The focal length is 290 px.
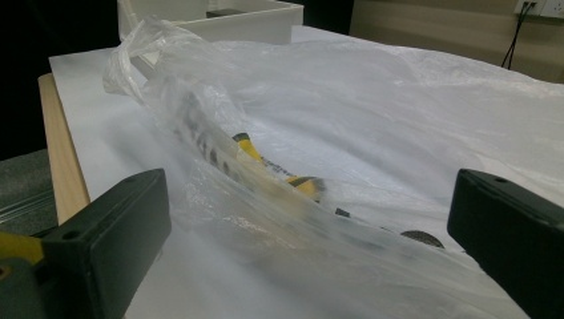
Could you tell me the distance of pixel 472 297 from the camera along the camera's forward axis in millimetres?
139

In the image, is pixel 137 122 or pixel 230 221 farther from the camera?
pixel 137 122

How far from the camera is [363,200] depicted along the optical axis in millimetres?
197

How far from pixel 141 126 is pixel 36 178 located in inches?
52.75

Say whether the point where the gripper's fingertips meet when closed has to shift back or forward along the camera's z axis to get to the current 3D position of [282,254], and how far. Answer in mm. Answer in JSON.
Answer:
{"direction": "forward", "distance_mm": 54}

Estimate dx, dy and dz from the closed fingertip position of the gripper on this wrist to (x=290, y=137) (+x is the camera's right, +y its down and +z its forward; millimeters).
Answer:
(0, -27, 161)

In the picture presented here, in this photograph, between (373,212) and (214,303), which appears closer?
(214,303)

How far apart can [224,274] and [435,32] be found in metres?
1.579

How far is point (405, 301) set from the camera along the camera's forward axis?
0.143 metres

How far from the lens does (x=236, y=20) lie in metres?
0.353

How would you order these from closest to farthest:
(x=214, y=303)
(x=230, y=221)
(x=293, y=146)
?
1. (x=214, y=303)
2. (x=230, y=221)
3. (x=293, y=146)

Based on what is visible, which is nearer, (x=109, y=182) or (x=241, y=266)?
(x=241, y=266)

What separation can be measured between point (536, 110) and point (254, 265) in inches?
13.30

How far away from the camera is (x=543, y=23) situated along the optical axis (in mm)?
1100

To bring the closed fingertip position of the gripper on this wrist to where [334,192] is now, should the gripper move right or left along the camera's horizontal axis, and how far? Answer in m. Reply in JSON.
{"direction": "right", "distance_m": 0.028}

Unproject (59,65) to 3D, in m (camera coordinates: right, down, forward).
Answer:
(-0.365, -0.154, 0.471)

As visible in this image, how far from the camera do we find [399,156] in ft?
0.787

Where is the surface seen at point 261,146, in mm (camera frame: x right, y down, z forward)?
(-18, -11, 258)

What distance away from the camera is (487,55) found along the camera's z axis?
4.112ft

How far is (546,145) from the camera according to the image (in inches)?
9.92

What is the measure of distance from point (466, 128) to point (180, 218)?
0.271 m

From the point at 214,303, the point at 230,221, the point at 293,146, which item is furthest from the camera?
the point at 293,146

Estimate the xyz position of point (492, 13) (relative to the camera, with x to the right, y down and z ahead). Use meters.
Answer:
(0.872, -0.600, 1.184)

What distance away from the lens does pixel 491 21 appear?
119.7 centimetres

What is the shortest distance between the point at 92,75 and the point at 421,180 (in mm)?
462

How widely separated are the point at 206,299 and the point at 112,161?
0.531ft

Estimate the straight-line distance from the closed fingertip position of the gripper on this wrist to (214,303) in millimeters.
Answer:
84
